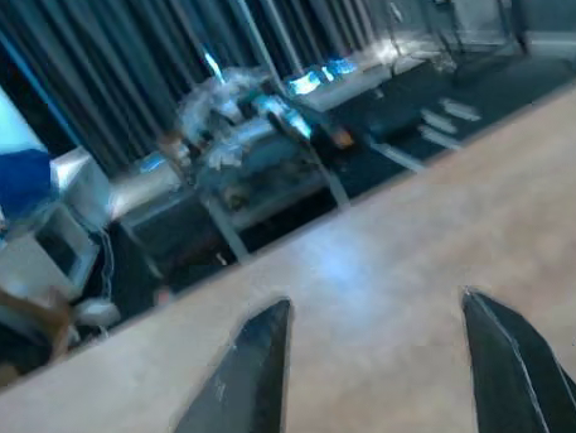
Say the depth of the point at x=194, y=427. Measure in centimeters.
It's about 7.2 cm away.
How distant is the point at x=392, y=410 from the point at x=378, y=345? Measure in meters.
Roughly 0.056 m.
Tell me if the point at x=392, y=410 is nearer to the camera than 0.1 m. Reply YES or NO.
NO
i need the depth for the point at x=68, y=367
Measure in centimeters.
Maybe 48.5 cm.
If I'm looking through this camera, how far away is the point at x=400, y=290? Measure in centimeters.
Around 36.0 cm.
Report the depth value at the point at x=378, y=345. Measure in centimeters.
Depth: 32.1 cm.
